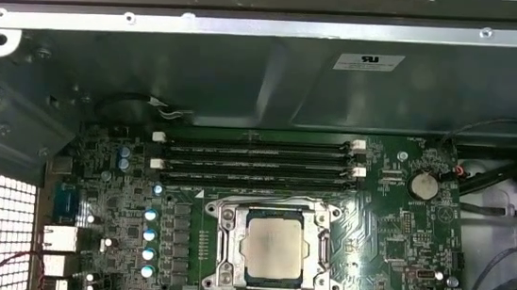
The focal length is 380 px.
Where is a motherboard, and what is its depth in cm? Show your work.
Location: (213, 225)
Edges: (79, 255), (460, 273)
Size in the image = √((460 − 79)² + (273 − 255)²) = 381 px
True size ≈ 28.8 cm
Depth = focal length × true size / size in the image = 380 × 28.8 / 381 = 28.7 cm
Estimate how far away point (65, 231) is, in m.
0.26
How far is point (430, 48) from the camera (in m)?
0.15
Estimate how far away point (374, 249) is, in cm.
28.2
